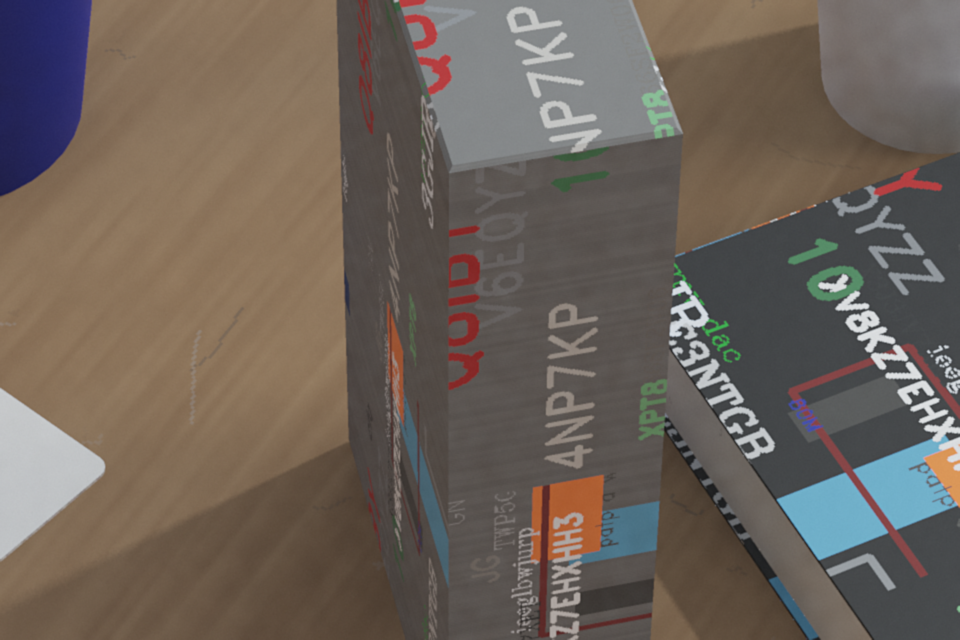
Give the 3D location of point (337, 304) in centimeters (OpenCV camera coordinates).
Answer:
(-3.0, -0.3, 83.6)

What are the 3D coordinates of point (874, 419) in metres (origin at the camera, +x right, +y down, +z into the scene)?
(0.078, 0.020, 0.781)

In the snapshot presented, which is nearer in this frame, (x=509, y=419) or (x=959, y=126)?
(x=509, y=419)

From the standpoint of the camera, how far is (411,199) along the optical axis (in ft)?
2.198

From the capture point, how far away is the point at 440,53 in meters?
0.643

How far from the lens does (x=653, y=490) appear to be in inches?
27.52

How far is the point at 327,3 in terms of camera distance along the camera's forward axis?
0.897 m

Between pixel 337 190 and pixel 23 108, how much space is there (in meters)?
0.071

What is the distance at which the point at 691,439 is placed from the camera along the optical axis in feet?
2.644

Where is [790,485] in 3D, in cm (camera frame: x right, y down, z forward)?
(6.0, 3.2, 77.0)

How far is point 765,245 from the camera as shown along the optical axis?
0.812 m

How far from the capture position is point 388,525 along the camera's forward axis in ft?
2.532

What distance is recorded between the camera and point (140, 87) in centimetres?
87.9

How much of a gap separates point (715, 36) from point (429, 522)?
211 mm

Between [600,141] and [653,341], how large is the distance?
51 mm

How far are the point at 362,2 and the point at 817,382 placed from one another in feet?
0.491

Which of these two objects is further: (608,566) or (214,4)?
(214,4)

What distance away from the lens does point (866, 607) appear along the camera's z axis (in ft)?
2.461

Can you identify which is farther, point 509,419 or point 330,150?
point 330,150

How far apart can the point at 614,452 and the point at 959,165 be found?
168 mm

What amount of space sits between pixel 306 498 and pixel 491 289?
16.1 cm
